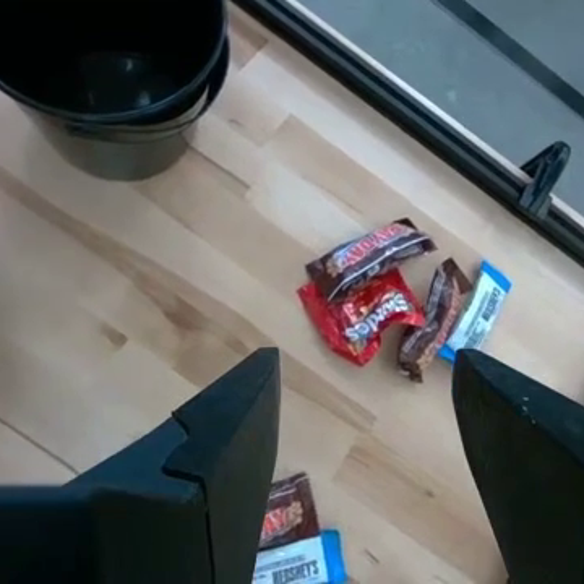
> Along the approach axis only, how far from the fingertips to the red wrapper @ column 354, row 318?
Roughly 10.2 in.
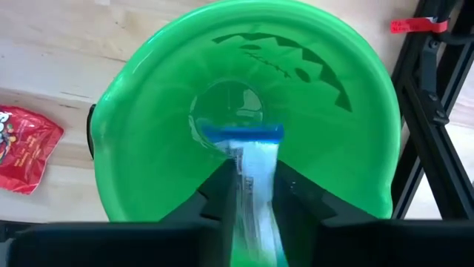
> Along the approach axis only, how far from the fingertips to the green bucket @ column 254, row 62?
Roughly 3.7 in.
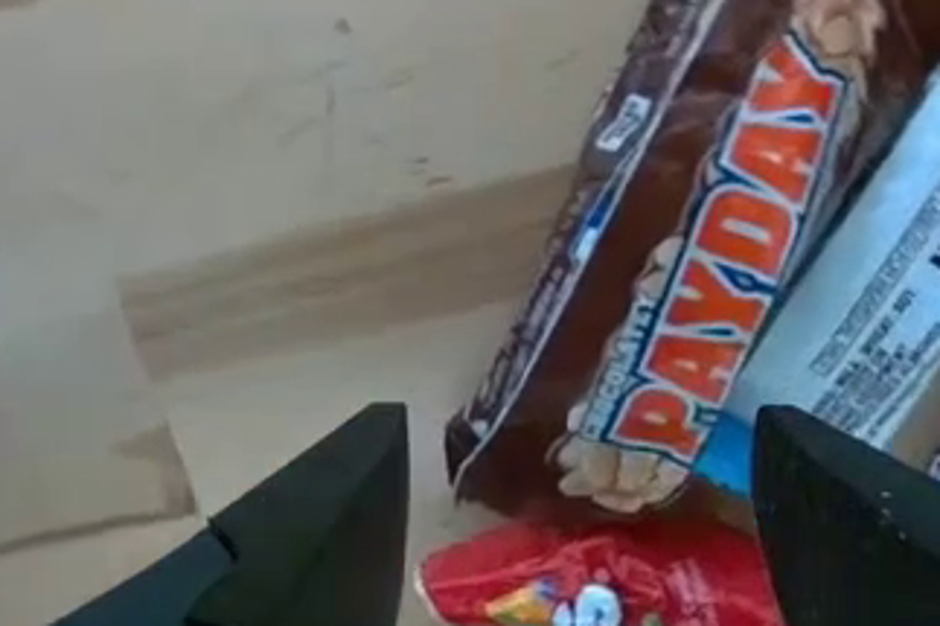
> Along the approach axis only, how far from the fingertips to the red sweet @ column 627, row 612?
Roughly 0.8 in.
